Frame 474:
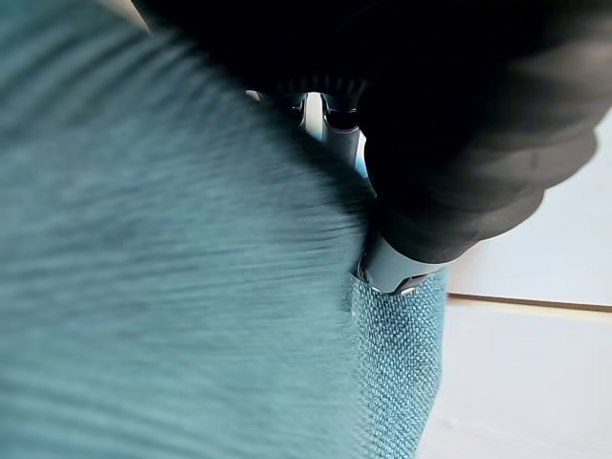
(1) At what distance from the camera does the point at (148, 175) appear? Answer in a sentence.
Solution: It's about 0.071m away.
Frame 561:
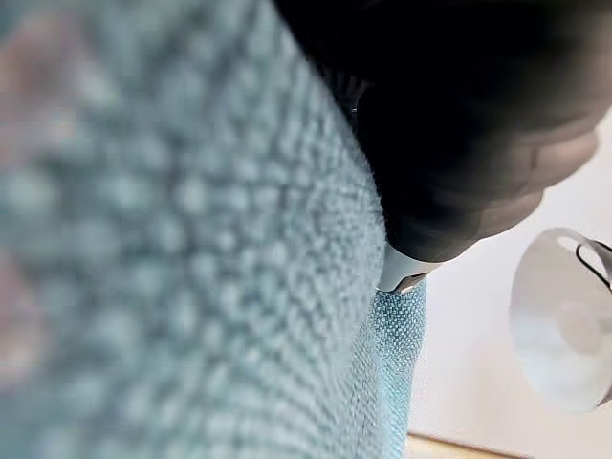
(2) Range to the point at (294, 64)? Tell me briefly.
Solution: Close to 0.049m.
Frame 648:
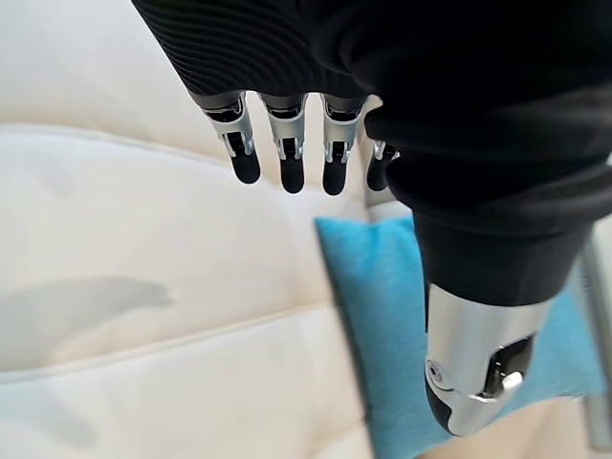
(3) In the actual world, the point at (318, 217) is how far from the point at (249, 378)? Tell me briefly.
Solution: 0.211m
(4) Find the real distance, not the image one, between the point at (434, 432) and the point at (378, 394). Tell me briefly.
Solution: Around 0.096m, point to point.
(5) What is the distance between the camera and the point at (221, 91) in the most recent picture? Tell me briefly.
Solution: Around 0.090m.
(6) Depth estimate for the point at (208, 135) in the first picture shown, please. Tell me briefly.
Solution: 0.084m.
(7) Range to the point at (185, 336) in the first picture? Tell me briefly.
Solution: 0.071m, roughly.
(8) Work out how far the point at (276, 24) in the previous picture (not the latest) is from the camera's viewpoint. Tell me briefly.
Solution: Roughly 0.044m.
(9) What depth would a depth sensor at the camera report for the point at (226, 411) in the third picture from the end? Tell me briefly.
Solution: 0.076m, roughly.
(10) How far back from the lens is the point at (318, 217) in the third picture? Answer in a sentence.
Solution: Its depth is about 0.397m.
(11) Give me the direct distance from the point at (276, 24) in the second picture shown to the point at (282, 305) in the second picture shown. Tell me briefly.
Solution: 0.047m or so.
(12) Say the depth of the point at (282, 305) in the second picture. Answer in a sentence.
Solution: I'd say 0.060m.
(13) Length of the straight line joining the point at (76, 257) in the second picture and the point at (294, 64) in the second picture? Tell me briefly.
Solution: ~0.044m
